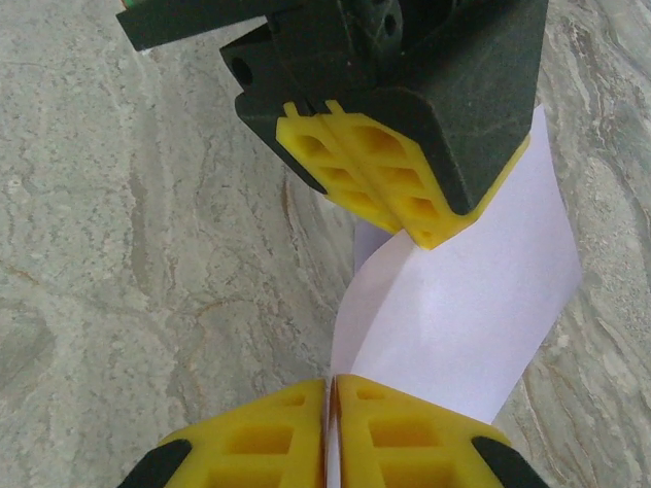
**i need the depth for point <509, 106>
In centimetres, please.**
Somewhere near 8.7 cm.

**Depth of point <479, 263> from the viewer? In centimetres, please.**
Close to 15.0 cm.

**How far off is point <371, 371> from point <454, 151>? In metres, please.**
~0.069 m

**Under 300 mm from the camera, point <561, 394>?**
Yes

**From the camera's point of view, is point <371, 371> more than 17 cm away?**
No

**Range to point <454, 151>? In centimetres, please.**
Estimated at 7.3 cm.

